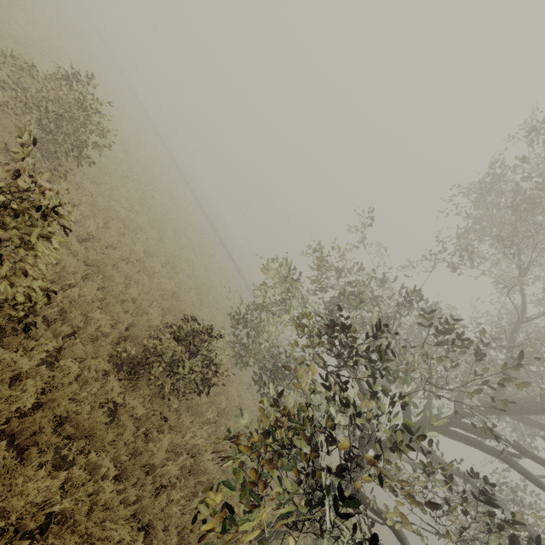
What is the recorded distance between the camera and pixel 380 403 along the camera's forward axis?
480 centimetres

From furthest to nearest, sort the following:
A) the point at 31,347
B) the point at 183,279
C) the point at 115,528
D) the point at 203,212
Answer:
1. the point at 203,212
2. the point at 183,279
3. the point at 31,347
4. the point at 115,528

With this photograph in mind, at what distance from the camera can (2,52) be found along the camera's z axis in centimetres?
711

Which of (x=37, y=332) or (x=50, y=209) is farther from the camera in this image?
(x=37, y=332)

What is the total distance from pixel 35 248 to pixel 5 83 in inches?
274

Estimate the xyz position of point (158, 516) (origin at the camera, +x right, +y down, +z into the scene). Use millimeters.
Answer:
(-2376, 5099, 5695)

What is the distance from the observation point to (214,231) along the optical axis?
3294 cm

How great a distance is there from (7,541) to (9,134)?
10156 mm

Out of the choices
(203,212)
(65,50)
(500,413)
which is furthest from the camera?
(203,212)

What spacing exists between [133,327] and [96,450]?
3926 mm

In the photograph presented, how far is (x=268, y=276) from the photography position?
803 centimetres

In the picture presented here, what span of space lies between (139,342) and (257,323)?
4.11 meters

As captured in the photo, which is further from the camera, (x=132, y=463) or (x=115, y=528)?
(x=132, y=463)

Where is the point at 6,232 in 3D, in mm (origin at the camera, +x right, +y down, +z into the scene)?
(-3664, -557, 3752)

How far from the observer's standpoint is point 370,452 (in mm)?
3428

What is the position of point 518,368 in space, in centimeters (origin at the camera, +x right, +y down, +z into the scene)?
(423, 165, 469)

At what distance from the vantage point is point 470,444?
23.6 ft

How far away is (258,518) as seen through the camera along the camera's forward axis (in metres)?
2.95

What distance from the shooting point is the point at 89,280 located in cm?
822

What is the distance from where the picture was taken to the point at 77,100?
759 cm

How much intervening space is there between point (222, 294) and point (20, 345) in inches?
642

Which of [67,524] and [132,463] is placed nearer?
[67,524]
